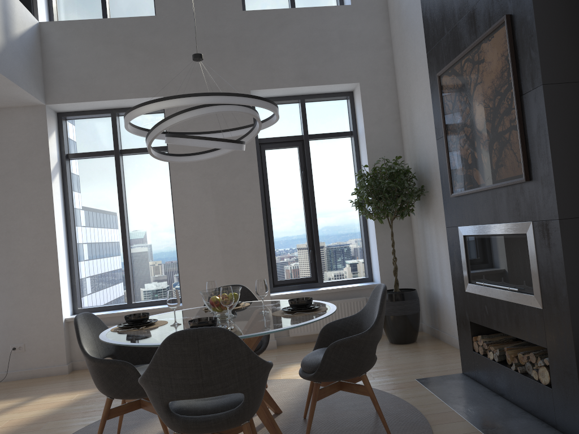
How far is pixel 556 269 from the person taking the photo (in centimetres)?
274

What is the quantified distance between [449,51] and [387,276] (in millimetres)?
2863

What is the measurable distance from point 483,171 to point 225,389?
2.25 m

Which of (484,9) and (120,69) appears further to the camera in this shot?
(120,69)

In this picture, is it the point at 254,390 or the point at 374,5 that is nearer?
the point at 254,390

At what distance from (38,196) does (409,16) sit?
452cm

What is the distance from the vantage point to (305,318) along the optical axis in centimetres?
292

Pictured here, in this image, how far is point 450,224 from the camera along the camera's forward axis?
4.06 m

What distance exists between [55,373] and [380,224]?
3.99 meters

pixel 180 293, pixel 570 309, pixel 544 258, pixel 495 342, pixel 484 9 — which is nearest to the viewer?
pixel 570 309

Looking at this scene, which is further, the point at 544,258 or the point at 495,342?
the point at 495,342

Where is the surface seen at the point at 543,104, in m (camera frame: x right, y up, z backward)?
(1.37, 0.61, -2.72)

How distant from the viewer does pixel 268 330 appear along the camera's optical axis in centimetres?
264

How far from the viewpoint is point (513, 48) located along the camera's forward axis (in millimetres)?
2939

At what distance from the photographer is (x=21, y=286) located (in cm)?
550

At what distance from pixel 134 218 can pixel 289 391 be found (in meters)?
3.12

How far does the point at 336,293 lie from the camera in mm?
5971

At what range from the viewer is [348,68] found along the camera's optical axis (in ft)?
19.6

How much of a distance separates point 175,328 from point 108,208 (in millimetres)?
3508

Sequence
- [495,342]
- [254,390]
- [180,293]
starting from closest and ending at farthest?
[254,390]
[495,342]
[180,293]

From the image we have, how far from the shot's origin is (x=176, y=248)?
601 cm

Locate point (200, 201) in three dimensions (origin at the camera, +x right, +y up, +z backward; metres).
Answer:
(-1.02, 0.18, -5.73)

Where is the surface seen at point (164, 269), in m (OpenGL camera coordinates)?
(-1.52, -0.64, -6.11)
